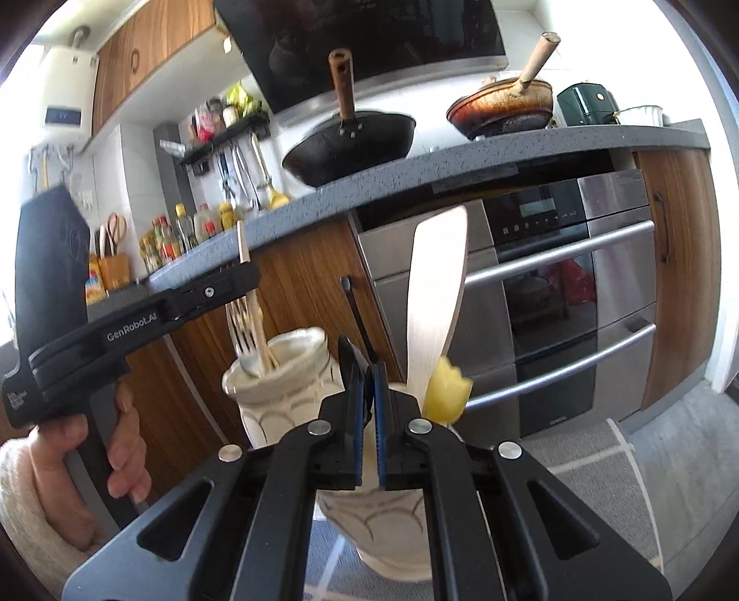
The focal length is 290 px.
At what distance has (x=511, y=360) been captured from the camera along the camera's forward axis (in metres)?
0.448

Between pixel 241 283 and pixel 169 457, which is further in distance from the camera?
pixel 169 457

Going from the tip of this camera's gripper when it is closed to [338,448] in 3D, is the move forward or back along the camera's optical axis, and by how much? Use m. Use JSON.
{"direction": "back", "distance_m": 0.054}

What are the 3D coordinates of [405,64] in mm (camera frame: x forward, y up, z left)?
(704, 807, -133)

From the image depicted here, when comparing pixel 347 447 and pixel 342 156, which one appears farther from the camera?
pixel 342 156

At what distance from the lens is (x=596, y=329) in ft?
1.351

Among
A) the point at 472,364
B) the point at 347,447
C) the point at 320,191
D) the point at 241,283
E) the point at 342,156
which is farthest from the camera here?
the point at 342,156

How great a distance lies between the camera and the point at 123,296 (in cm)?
40.3

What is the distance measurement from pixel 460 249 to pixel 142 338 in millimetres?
148

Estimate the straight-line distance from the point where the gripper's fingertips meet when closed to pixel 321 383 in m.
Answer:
0.054

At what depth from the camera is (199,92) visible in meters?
0.761

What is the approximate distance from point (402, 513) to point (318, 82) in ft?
3.497

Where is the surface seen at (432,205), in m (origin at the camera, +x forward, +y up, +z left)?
(0.425, 0.156, -0.105)

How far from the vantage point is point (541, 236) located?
384mm

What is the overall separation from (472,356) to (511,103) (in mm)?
558

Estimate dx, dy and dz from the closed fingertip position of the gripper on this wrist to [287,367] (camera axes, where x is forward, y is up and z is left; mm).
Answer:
(28, -1, 47)

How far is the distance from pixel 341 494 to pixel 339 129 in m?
0.592

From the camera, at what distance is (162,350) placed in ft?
1.638

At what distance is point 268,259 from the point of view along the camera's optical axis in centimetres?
44.8

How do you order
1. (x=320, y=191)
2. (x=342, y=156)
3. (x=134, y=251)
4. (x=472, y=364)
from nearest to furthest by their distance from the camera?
(x=320, y=191) → (x=472, y=364) → (x=342, y=156) → (x=134, y=251)

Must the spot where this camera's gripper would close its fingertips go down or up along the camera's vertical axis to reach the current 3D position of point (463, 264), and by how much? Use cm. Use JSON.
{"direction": "up", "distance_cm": 5.3}

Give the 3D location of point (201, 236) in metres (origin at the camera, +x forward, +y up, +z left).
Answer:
(0.856, 0.231, 0.574)

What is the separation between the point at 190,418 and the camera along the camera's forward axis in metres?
0.510

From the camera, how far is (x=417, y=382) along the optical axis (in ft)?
0.446

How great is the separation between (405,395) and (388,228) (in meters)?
0.346

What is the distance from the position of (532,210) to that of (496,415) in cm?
37.9

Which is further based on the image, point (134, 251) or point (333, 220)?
point (134, 251)
